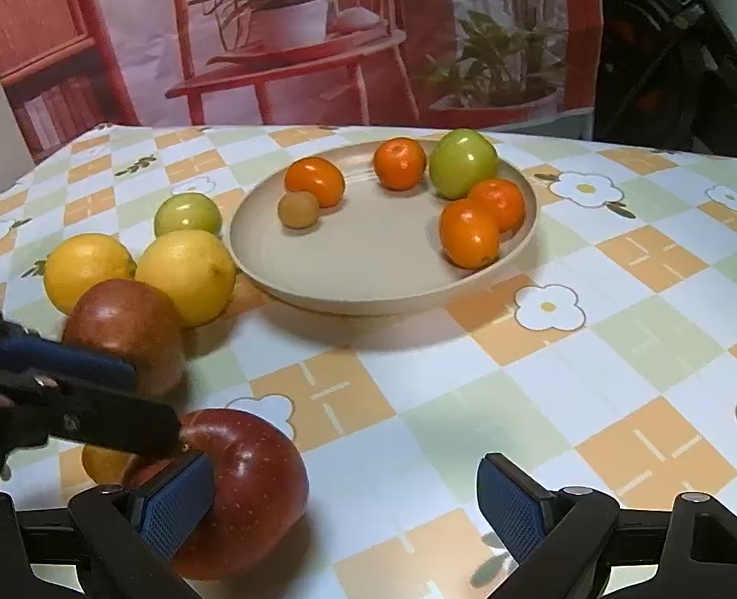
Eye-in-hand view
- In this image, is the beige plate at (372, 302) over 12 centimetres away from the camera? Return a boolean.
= true
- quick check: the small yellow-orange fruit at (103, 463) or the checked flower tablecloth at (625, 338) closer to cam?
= small yellow-orange fruit
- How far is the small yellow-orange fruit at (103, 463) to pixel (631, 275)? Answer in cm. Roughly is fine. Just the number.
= 30
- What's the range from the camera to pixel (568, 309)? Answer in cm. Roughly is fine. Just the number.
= 28
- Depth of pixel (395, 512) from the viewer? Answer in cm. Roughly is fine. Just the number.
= 20
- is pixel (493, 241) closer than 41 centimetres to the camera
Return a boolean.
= true
